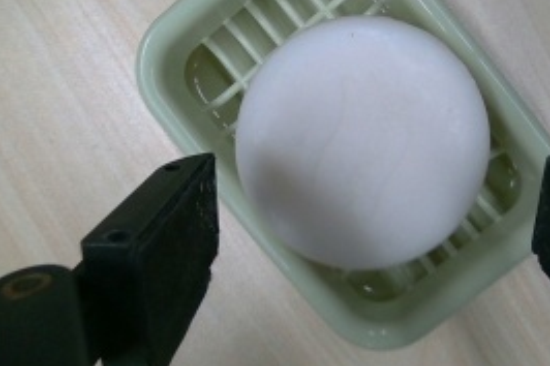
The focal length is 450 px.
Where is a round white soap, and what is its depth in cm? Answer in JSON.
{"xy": [362, 151], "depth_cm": 10.8}
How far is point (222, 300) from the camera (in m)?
0.170
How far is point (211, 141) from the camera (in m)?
0.135
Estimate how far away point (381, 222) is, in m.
0.110
